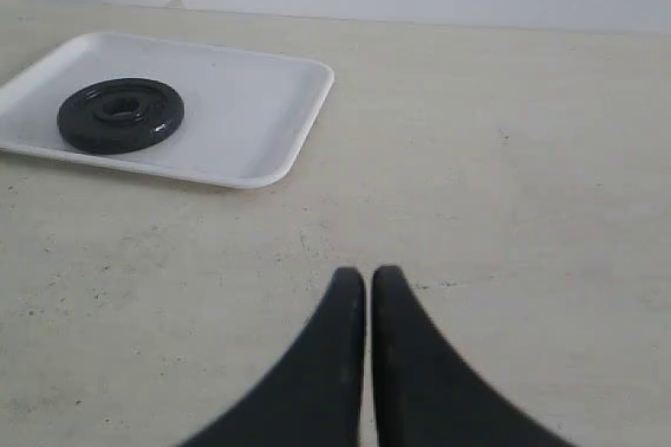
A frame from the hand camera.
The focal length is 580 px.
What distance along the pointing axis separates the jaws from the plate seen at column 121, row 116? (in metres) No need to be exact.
0.32 m.
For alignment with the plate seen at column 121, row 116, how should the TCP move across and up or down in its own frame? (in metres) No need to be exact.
Left: 0.19 m / down: 0.06 m.
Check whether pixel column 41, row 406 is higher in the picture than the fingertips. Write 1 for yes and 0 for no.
0.
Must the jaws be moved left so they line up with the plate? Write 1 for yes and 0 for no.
1
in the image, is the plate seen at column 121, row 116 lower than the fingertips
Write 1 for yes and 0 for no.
0.
